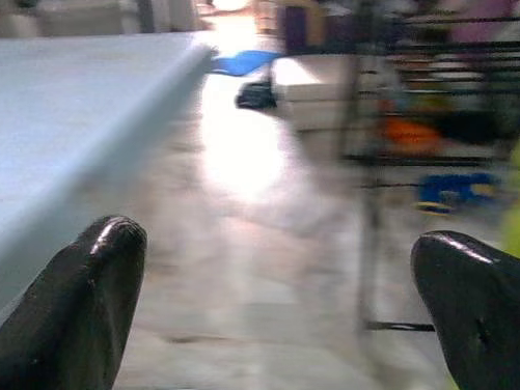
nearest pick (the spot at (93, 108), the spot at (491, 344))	the spot at (491, 344)
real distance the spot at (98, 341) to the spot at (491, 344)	68 mm
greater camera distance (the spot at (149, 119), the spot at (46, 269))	the spot at (149, 119)
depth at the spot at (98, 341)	72 mm
